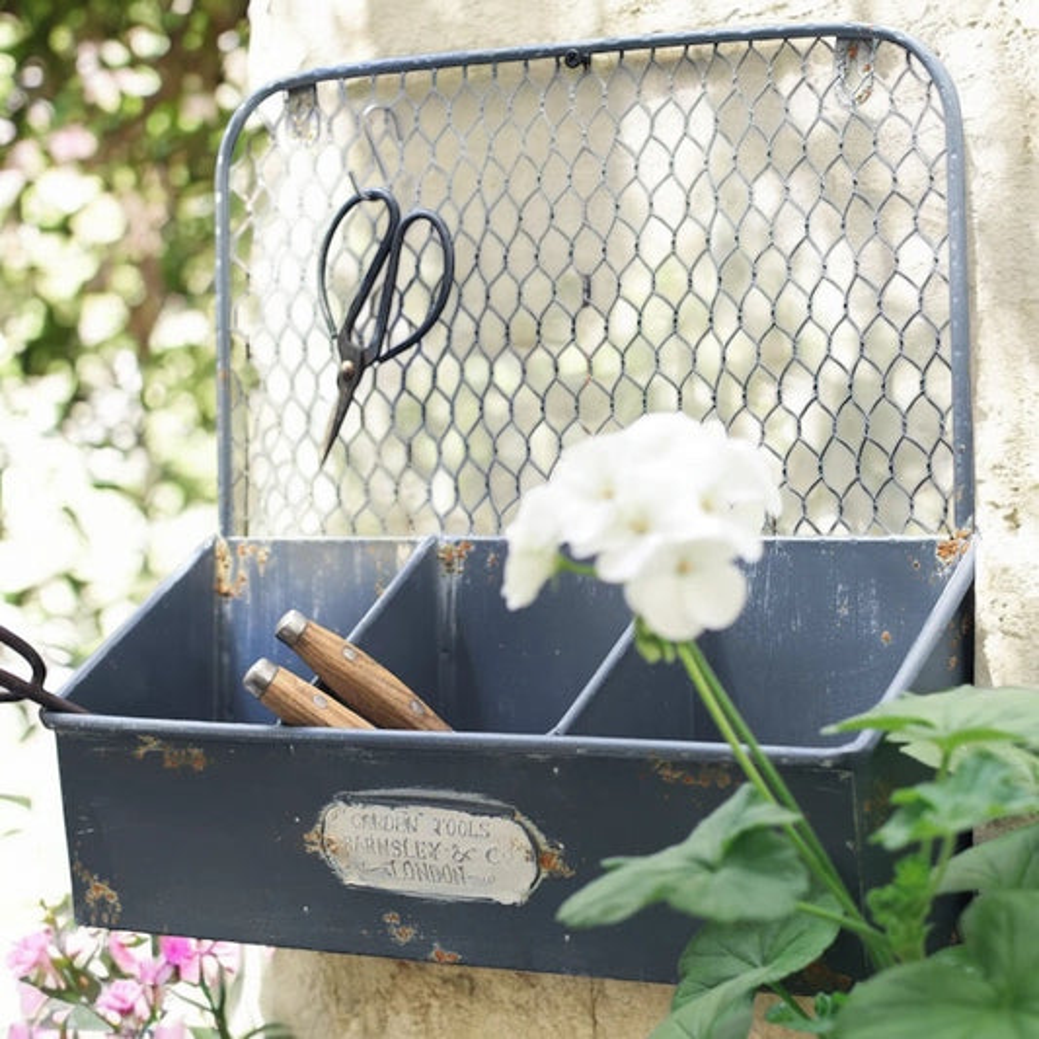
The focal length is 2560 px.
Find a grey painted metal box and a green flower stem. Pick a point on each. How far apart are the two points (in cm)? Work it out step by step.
Grey painted metal box: at (538, 353), depth ≈ 153.6 cm
Green flower stem: at (778, 794), depth ≈ 120.7 cm
Gap in the image plane ≈ 25.4 cm
Depth gap = 153.6 - 120.7 = 32.9 cm
Total distance = √(gap in the image plane² + depth gap²) = √(25.4² + 32.9²) = 41.6 cm
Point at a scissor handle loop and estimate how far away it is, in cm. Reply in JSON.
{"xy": [394, 277], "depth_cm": 150.5}
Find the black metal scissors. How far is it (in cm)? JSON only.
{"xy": [384, 303], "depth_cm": 150.0}
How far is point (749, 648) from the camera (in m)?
1.402
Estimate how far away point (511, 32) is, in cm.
153.9
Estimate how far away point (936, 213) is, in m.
1.434
